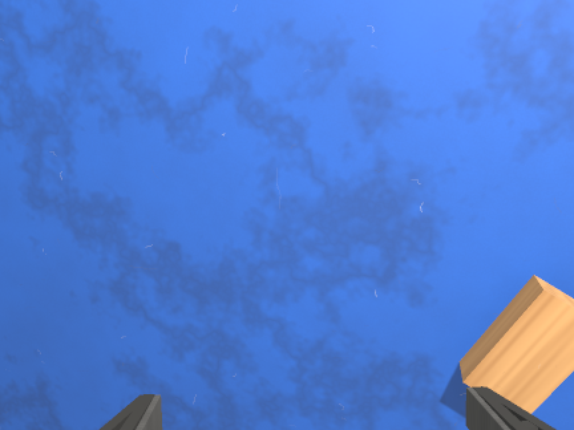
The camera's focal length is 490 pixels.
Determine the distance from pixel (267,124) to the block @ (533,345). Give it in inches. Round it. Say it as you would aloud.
six inches
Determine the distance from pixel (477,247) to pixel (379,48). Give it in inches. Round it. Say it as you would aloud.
four inches
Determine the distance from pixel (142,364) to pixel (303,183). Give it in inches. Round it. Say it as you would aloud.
six inches
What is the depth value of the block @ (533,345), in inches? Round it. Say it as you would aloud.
eight inches
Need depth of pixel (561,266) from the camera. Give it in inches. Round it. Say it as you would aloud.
eight inches
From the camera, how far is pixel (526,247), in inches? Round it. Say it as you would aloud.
nine inches
